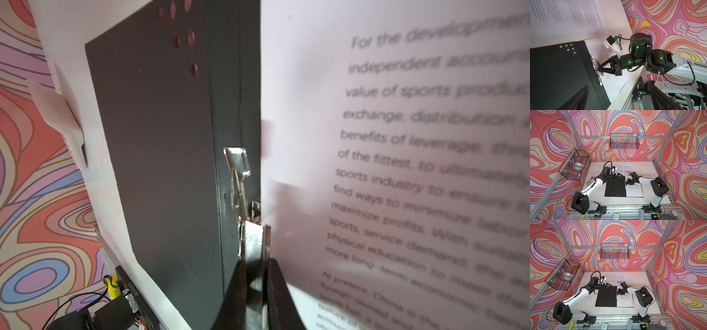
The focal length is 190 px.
(1) Need the farther of point (106, 269) and the metal clip at pixel (238, 168) from the camera.
Solution: point (106, 269)
(2) How much distance lies between point (308, 312) and point (51, 98), point to point?
Solution: 20.1 inches
(3) Point (264, 274) is how far from the metal clip at pixel (238, 168)?
Solution: 2.1 inches
(4) Please give distance of point (106, 269) from point (406, 220).
Solution: 33.1 inches
